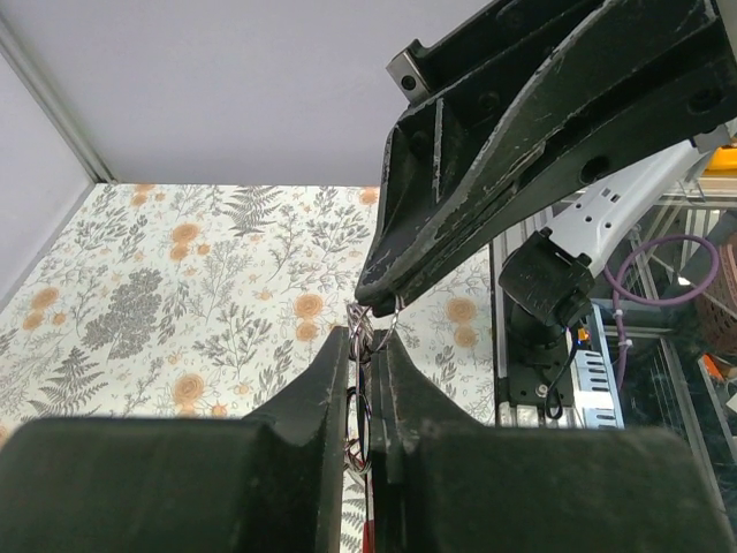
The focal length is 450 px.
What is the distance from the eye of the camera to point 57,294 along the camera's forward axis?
661 mm

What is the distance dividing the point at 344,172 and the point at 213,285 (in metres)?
0.31

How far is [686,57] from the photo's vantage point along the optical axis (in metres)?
0.12

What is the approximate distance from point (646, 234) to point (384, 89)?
453 mm

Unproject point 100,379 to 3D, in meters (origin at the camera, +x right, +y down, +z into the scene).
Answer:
(-0.345, 0.124, 0.564)

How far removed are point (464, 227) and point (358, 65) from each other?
59.1cm

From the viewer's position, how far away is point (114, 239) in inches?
28.47

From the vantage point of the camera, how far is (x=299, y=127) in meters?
0.73

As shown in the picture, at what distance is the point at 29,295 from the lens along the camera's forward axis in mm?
665

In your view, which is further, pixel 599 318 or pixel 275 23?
pixel 275 23

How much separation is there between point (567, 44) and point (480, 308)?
48.2 centimetres

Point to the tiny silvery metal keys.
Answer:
[366, 328]

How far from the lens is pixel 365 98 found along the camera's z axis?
0.68 m

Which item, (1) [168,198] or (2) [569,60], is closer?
(2) [569,60]

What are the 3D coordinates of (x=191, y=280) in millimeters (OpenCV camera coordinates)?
(-263, -3, 653)

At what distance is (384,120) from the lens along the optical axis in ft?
2.32

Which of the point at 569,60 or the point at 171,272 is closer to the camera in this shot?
the point at 569,60

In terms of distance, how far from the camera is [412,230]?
13.9 centimetres
